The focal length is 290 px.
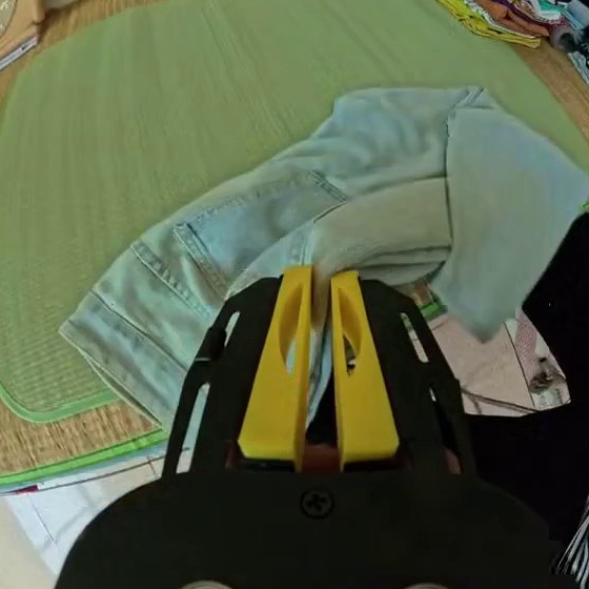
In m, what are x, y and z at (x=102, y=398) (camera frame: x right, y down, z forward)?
(-0.222, 0.120, 0.291)

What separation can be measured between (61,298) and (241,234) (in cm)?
25.1

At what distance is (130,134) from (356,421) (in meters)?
0.472

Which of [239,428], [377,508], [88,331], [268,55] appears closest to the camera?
[377,508]

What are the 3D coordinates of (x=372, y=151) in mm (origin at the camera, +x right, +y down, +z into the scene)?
(97, -180, 338)

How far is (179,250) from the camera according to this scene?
297 mm

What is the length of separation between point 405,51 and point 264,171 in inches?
17.32

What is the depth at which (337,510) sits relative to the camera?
0.155 feet

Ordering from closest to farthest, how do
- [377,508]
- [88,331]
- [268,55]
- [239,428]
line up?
[377,508] → [239,428] → [88,331] → [268,55]

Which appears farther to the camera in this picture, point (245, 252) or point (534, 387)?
point (534, 387)

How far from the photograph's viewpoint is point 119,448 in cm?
28.0

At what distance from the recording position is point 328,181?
0.323 metres

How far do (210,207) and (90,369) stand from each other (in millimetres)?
234

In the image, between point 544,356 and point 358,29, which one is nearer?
point 358,29

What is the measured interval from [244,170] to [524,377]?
1271 millimetres

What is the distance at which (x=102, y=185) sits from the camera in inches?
13.53

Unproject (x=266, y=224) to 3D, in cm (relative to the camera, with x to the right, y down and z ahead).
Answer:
(-3.0, -7.3, 30.4)

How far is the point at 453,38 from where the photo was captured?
18.41 inches

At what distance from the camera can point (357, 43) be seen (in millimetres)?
426

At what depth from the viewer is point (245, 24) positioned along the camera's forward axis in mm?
419

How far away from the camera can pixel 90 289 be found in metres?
0.318

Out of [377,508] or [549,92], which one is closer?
[377,508]

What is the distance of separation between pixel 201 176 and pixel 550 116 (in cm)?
78.5
